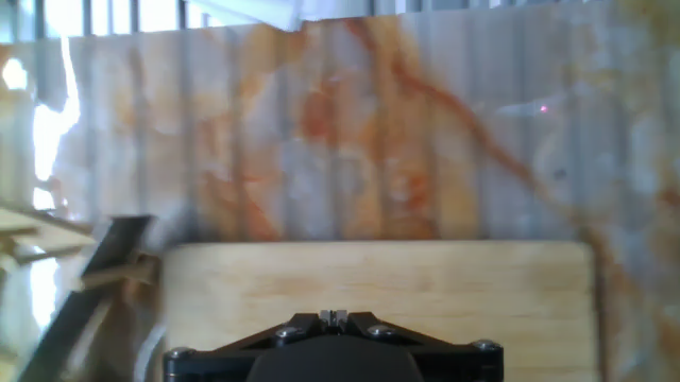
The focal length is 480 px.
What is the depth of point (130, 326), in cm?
39.1
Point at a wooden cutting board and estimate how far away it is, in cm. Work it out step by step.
Pixel: (499, 291)
Endpoints: (166, 311), (593, 311)
Size in pixels = 593 − 166 = 427 px
Physical size ≈ 33.3 cm
Depth = focal length × physical size / size in pixels = 480 × 33.3 / 427 = 37.4 cm
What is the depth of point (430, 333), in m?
0.376
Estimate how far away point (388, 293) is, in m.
0.377
